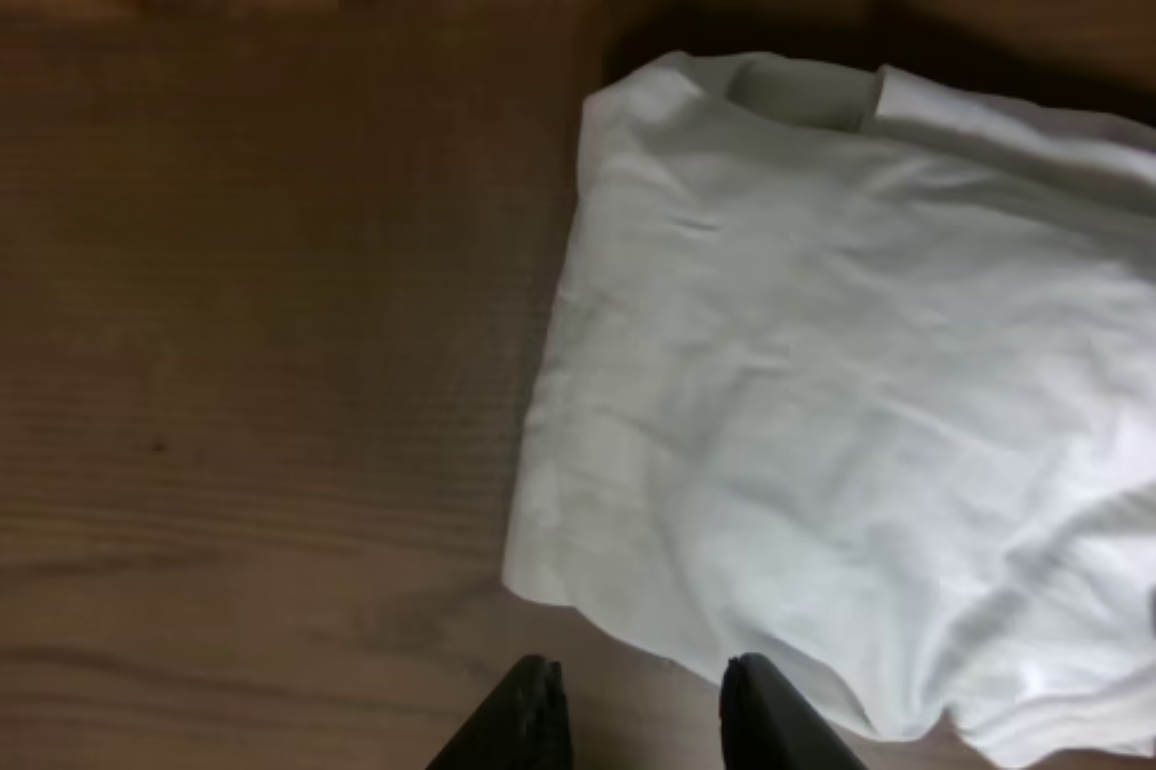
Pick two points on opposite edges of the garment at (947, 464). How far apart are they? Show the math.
Real span ≈ 17.8 cm
Opposite edges: (888, 738), (1026, 103)
Apparent span = sqrt((1026 - 888)^2 + (738 - 103)^2) = 650 px
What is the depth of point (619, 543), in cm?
22.1
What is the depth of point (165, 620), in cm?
30.5
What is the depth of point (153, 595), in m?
0.300
